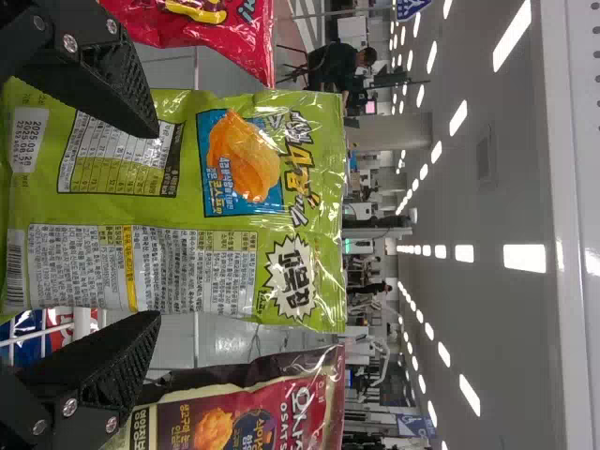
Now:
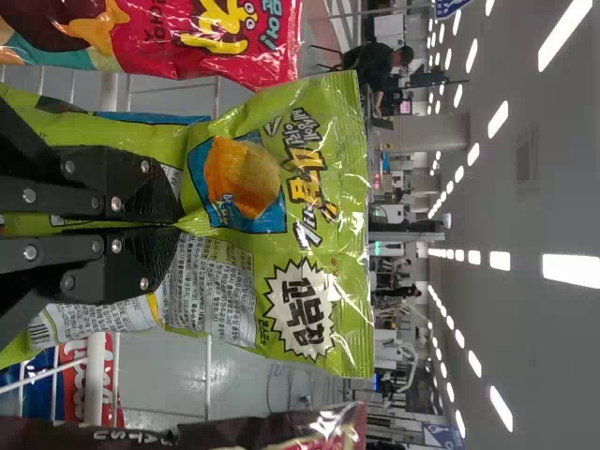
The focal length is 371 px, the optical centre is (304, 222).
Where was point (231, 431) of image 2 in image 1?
[221, 373]
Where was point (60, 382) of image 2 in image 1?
[48, 344]
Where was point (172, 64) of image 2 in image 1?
[155, 31]
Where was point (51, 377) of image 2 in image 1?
[39, 338]
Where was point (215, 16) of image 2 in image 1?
out of view
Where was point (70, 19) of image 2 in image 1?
out of view
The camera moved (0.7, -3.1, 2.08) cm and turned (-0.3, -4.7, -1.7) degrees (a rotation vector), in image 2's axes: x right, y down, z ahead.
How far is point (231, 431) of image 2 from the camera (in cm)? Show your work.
Same point in image 1: (221, 373)
Lens distortion: small
Corrected for the turn = (221, 373) rotated by (0.3, 4.7, 1.7) degrees = (248, 366)
Parallax in y = 366 − 431 = -65 px
Pixels from centre = 366 − 222 = 144 px
Depth = (focal length × move down − pixels from centre × move ahead) / parallax = (371 × (-3.1) − 144 × 2.08) / (-65) = (-1150.1 − 299.52) / (-65) = -1449.62 / (-65) = 22.3 cm
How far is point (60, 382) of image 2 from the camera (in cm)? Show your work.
Same point in image 1: (48, 344)
Lens distortion: small
Corrected for the turn = (48, 344) rotated by (0.3, 4.7, 1.7) degrees = (88, 329)
Parallax in y = 329 − 382 = -53 px
Pixels from centre = 329 − 222 = 107 px
Depth = (focal length × move down − pixels from centre × move ahead) / parallax = (371 × (-3.1) − 107 × 2.08) / (-53) = (-1150.1 − 222.56) / (-53) = -1372.66 / (-53) = 25.9 cm
